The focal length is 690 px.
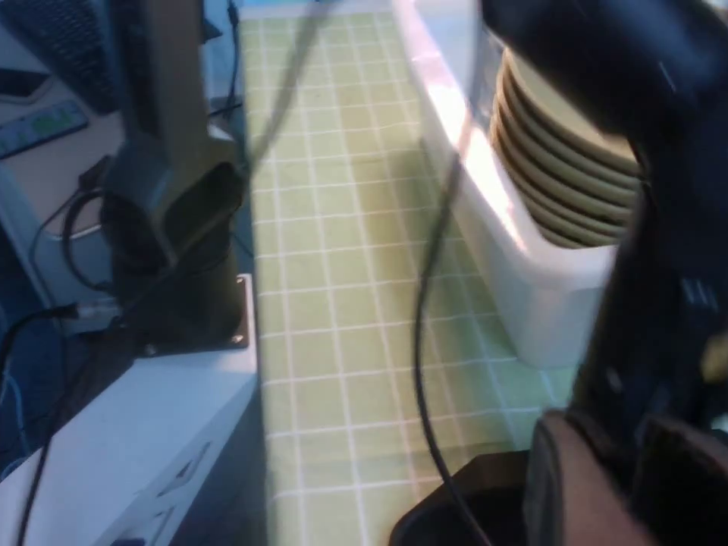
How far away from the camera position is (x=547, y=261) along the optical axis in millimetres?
429

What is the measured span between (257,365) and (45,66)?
2.178 feet

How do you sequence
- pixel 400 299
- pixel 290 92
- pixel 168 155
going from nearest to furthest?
1. pixel 168 155
2. pixel 400 299
3. pixel 290 92

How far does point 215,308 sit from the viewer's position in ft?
1.75

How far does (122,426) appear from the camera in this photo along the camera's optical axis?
0.53 metres

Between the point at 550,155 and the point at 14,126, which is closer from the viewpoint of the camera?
the point at 550,155

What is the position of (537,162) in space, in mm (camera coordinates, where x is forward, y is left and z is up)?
(489, -122, 78)

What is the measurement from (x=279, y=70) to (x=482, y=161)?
439mm

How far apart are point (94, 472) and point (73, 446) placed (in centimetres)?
2.7

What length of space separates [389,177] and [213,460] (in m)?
0.33

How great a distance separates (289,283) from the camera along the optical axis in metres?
0.60

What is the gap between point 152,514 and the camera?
21.49 inches

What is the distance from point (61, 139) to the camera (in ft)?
3.01

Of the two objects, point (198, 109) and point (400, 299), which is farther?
point (400, 299)

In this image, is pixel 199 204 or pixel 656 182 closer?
pixel 656 182

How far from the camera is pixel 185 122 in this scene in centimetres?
43.0

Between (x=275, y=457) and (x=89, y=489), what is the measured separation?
0.486 ft

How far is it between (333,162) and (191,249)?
0.28m

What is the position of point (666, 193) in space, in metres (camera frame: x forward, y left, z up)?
(0.276, -0.120, 0.031)

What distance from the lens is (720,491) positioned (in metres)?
0.09

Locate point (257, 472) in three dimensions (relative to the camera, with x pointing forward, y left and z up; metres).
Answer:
(0.518, 0.081, -0.151)

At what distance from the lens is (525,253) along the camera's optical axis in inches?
17.18

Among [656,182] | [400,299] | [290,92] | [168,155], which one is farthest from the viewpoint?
[290,92]
